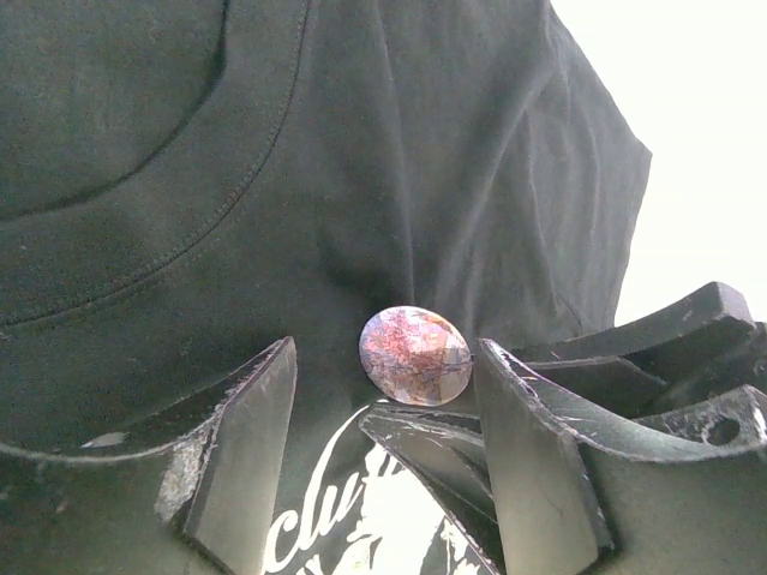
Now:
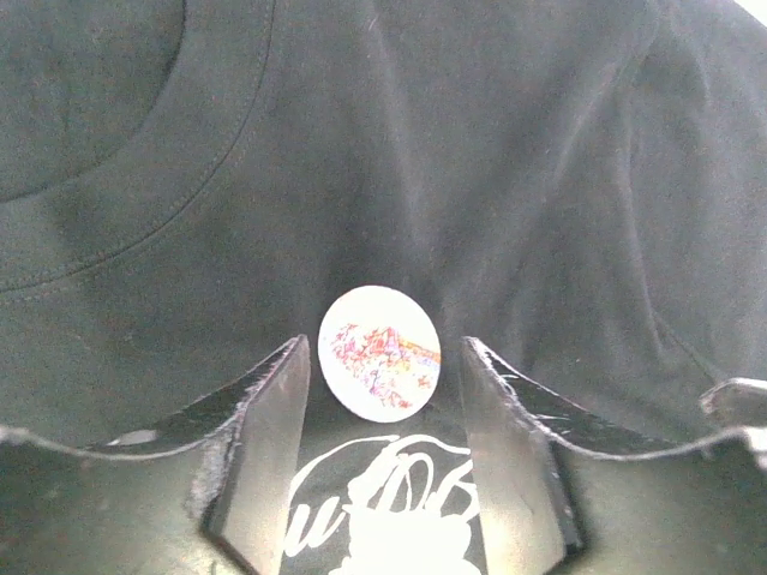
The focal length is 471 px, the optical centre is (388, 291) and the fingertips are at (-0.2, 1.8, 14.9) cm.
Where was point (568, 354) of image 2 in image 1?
[501, 318]
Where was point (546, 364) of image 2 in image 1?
[488, 327]
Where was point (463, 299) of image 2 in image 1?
[438, 283]
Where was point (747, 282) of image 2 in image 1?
[584, 255]
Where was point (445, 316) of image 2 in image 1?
[428, 299]
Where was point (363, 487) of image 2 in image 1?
[374, 458]
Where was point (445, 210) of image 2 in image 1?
[425, 210]
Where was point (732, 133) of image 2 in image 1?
[578, 146]
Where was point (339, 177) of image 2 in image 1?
[353, 183]
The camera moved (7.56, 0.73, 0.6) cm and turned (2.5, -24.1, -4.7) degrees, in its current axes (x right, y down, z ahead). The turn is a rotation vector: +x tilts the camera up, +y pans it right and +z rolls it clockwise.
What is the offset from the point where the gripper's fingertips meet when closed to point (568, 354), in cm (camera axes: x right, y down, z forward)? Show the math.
Match in image 1: (501, 318)
Lens distortion: small
Corrected for the turn = (501, 318) rotated by (-2.5, 24.1, 4.7) degrees = (747, 368)
Disparity in x = 747 - 568 = 179 px
Pixels from centre = 747 - 388 = 359 px
Depth = (focal length * move right - pixels from centre * move ahead) / disparity = (471 * 7.56 - 359 * 0.6) / 179 = (3560.76 - 215.4) / 179 = 3345.36 / 179 = 18.7 cm
Right of the camera = (x - centre x) * depth / focal length = (568 - 388) * 18.7 / 471 = 7.1 cm
Down from the camera = (y - centre y) * depth / focal length = (354 - 291) * 18.7 / 471 = 2.5 cm
Offset = (right, down, depth) - fingertips = (7.1, 2.5, 18.7) - (-0.2, 1.8, 14.9) = (7.3, 0.7, 3.8) cm
Would closing now pinch that exact spot? no
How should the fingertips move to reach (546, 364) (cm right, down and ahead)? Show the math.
Match in image 1: (488, 327)
Lens distortion: small
Corrected for the turn = (488, 327) rotated by (-2.5, 24.1, 4.7) degrees = (727, 377)
Disparity in x = 727 - 546 = 181 px
Pixels from centre = 727 - 388 = 339 px
Depth = (focal length * move right - pixels from centre * move ahead) / disparity = (471 * 7.56 - 339 * 0.6) / 181 = (3560.76 - 203.4) / 181 = 3357.36 / 181 = 18.5 cm
Right of the camera = (x - centre x) * depth / focal length = (546 - 388) * 18.5 / 471 = 6.2 cm
Down from the camera = (y - centre y) * depth / focal length = (364 - 291) * 18.5 / 471 = 2.9 cm
Offset = (right, down, depth) - fingertips = (6.2, 2.9, 18.5) - (-0.2, 1.8, 14.9) = (6.4, 1.1, 3.6) cm
Would closing now pinch that exact spot? no
